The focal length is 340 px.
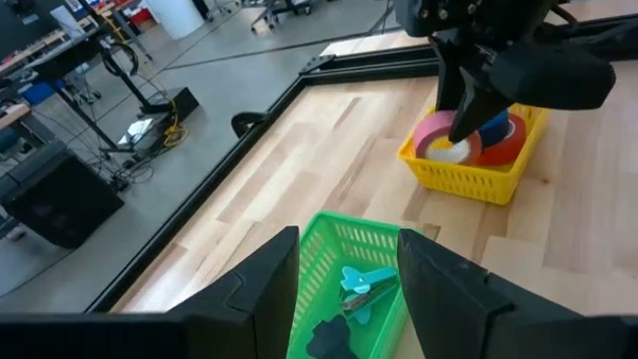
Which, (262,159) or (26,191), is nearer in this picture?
(262,159)

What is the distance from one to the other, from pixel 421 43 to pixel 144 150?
3102 millimetres

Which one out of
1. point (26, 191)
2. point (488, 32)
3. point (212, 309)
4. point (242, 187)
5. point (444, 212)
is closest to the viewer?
point (212, 309)

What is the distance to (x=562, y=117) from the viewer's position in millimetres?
412

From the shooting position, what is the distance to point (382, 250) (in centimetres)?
33.6

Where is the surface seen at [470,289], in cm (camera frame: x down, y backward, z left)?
(2.1, -6.6, -2.9)

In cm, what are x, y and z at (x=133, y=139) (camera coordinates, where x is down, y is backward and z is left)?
(-37.6, -321.9, 175.5)

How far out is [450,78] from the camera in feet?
1.013

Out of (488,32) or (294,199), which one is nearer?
(488,32)

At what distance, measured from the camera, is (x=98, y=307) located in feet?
1.480

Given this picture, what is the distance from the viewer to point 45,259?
7.989 feet

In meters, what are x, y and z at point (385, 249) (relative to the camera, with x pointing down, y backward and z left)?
(0.067, -0.333, -0.065)

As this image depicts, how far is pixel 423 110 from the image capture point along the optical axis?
526 mm

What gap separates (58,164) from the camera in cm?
239.1

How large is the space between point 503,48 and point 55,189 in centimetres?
292.5

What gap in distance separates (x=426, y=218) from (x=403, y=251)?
0.976 feet

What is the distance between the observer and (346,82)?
686 millimetres

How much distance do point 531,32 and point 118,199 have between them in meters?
3.055

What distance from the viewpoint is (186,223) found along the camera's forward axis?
54.3 cm

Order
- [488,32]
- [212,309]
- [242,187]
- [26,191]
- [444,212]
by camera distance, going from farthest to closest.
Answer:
[26,191] → [242,187] → [444,212] → [488,32] → [212,309]

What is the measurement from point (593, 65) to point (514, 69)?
4.4cm

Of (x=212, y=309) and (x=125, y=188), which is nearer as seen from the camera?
(x=212, y=309)

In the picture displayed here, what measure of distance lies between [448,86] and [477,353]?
0.979 feet
